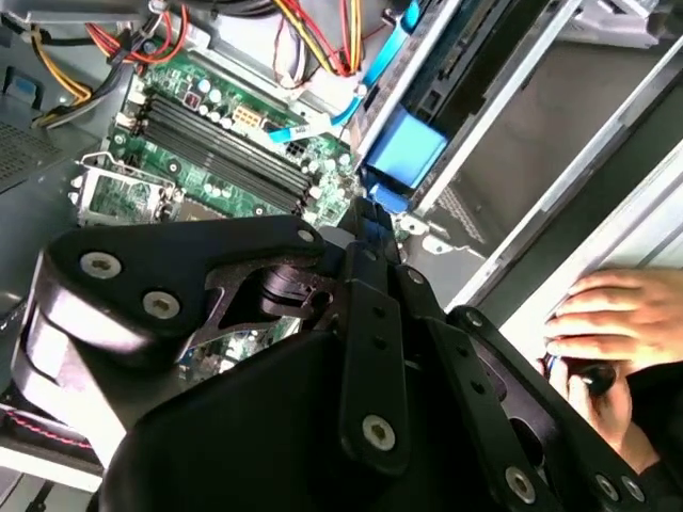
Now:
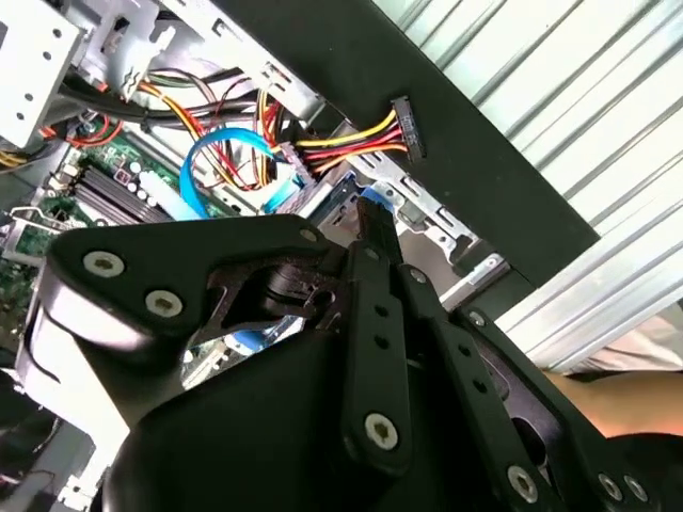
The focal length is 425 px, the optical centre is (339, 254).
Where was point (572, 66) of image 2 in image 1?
out of view
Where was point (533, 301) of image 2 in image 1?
[661, 182]
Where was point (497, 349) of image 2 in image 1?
on the gripper
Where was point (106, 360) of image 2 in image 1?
on the gripper
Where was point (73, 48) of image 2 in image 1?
out of view
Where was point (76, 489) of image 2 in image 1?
hidden
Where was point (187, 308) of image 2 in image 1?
on the gripper
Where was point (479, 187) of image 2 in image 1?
out of view
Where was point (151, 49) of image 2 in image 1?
out of view
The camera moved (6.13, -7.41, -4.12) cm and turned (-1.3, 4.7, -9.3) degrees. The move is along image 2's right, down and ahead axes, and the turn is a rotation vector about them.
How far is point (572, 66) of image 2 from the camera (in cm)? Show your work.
Same point in image 1: out of view, so can't triangulate
Depth by eye ≈ 31.6 cm
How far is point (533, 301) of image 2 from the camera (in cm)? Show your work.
Same point in image 1: (661, 182)
Lens distortion: too large to triangulate
Depth by eye ≈ 42.2 cm
